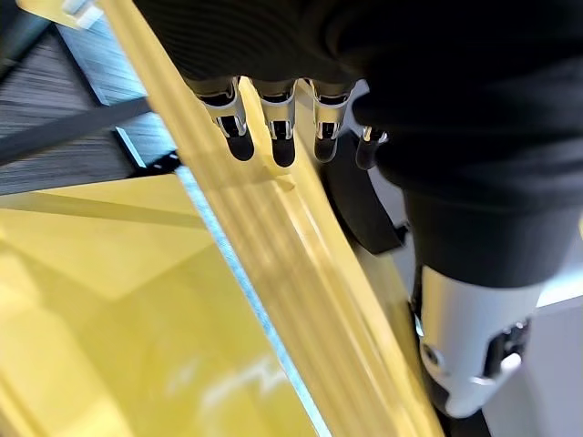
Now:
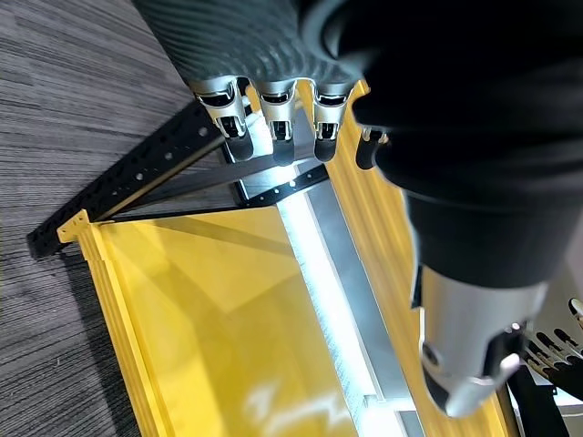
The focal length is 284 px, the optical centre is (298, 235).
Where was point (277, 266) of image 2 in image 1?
[182, 240]
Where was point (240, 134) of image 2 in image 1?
on the gripper
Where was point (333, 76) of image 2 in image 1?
on the gripper
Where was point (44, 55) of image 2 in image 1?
out of view
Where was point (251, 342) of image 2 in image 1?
[155, 327]
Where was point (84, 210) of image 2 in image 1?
out of view
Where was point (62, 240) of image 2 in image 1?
out of view
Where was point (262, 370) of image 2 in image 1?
[173, 354]
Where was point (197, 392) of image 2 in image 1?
[82, 396]
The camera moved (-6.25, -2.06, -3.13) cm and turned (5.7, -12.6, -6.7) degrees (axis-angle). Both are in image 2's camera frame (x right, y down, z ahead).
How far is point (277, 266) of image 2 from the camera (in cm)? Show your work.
Same point in image 1: (182, 240)
Lens distortion: small
With the camera's turn undone = (182, 240) rotated by (-5.7, 12.6, 6.7) degrees = (248, 258)
Parallax in x = 248 - 277 = -29 px
Pixels from centre = 248 - 298 = -50 px
Depth = (focal length × move right - pixels from centre × move ahead) / parallax = (284 × (-6.25) - (-50) × (-3.13)) / (-29) = (-1775 - 156.5) / (-29) = -1931.5 / (-29) = 66.6 cm
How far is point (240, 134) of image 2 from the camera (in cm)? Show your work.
Same point in image 1: it moves with the camera, so can't triangulate
Estimated depth ≈ 15.3 cm
